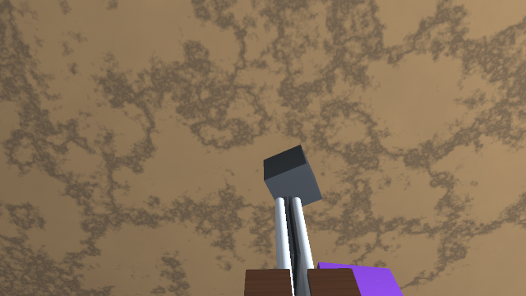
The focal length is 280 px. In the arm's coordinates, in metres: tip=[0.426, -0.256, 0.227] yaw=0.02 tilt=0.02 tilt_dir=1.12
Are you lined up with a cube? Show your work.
Cube: at (291, 177)
Going straight down, the gripper lands at: (274, 122)
Error right in the image: about 0.012 m
Error up in the image: about -0.035 m
Image right, in the arm's axes = (cos(yaw), sin(yaw)) = (cos(0.02), sin(0.02)) = (1.000, 0.020)
Image up, in the arm's axes = (-sin(yaw), cos(yaw)) = (-0.020, 1.000)
Move = error right * image right + error up * image up = 0.012 * (1.000, 0.020) + (-0.035) * (-0.020, 1.000) = (0.013, -0.035) m
New position = tip + move = (0.426, -0.256) + (0.013, -0.035) = (0.439, -0.291) m
Length of the move = sqrt(0.013^2 + (-0.035)^2) = 0.037 m
Lined up (within 0.02 m)? 0.037 >= 0.02, so no
